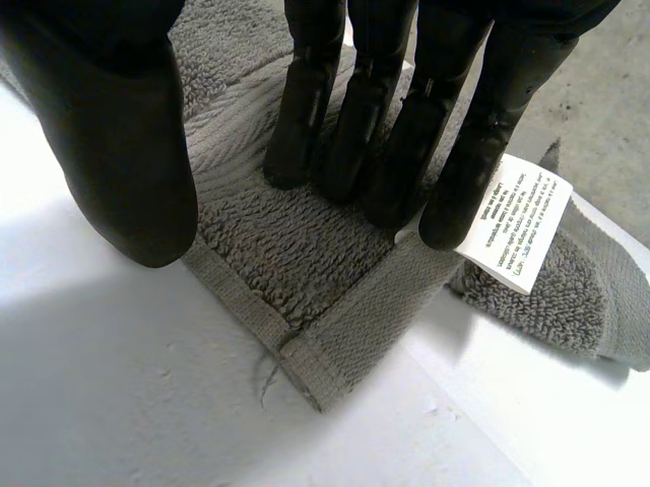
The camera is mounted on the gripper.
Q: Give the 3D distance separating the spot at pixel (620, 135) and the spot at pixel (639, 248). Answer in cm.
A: 14.8
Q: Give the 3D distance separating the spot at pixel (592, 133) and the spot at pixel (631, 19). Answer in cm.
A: 13.4
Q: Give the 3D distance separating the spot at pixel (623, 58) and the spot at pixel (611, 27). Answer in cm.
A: 4.0
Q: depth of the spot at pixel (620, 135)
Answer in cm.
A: 51.0
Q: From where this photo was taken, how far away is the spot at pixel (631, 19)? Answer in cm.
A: 48.0
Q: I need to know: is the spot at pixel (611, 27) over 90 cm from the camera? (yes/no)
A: No
